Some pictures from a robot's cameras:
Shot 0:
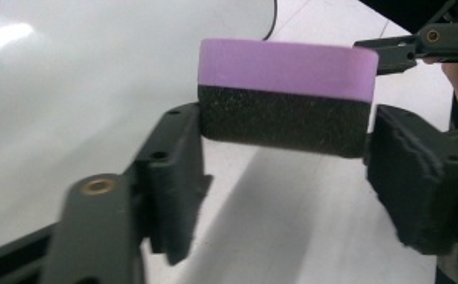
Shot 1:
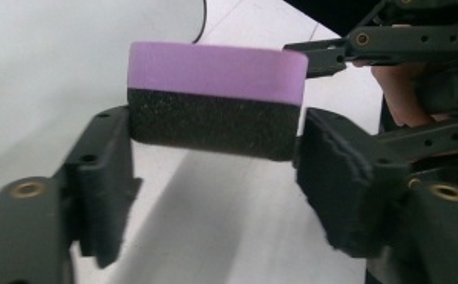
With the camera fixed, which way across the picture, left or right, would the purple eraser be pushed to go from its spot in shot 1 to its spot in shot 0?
right
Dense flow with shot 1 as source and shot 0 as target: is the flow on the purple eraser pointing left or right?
right
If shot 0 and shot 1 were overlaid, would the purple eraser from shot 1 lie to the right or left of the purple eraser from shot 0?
left
